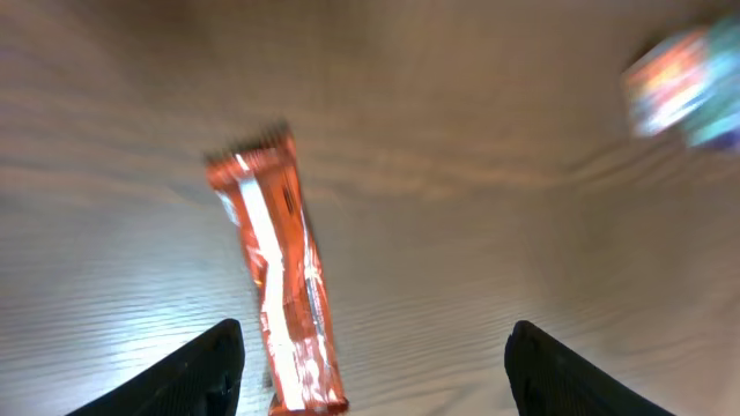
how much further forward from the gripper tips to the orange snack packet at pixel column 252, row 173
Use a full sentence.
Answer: Along the tool axis, the orange snack packet at pixel column 252, row 173 sits beyond the tool tip by 12.7 centimetres.
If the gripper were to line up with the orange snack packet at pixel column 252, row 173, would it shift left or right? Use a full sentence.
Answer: For alignment with the orange snack packet at pixel column 252, row 173, the direction of travel is left.
